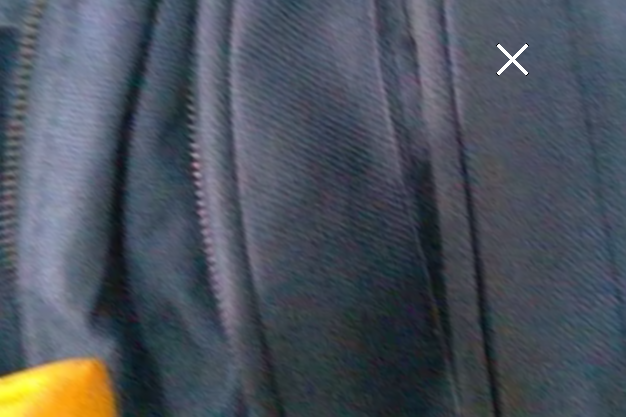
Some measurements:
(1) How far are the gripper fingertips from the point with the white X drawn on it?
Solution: 2.1 in
